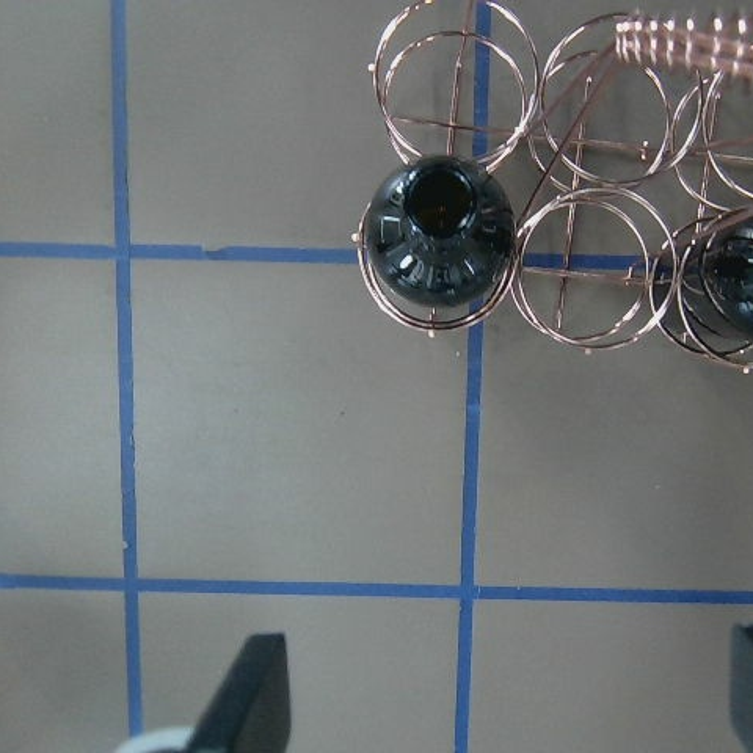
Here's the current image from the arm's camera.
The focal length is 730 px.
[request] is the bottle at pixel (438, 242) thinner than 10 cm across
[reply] Yes
